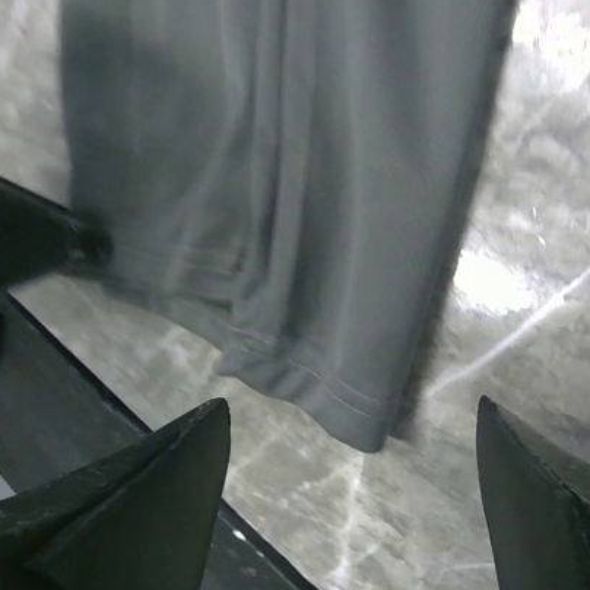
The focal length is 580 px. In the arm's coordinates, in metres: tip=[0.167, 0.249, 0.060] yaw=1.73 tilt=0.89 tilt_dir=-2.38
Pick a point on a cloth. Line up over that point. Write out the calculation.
Cloth: pixel (276, 148)
Where the gripper would land: (441, 375)
Error right in the picture ≈ -0.068 m
Error up in the picture ≈ 0.077 m
Picture right, in the arm's axes = (cos(yaw), sin(yaw)) = (cos(1.73), sin(1.73)) = (-0.159, 0.987)
Picture up, in the arm's axes = (-sin(yaw), cos(yaw)) = (-0.987, -0.159)
Move = error right × picture right + error up × picture up = -0.068 × (-0.159, 0.987) + 0.077 × (-0.987, -0.159) = (-0.065, -0.079) m
Target = tip + move = (0.167, 0.249) + (-0.065, -0.079) = (0.102, 0.170) m
Distance to move = √((-0.065)² + (-0.079)²) = 0.102 m
Lined up already (within 0.02 m)? 0.102 ≥ 0.02, so no
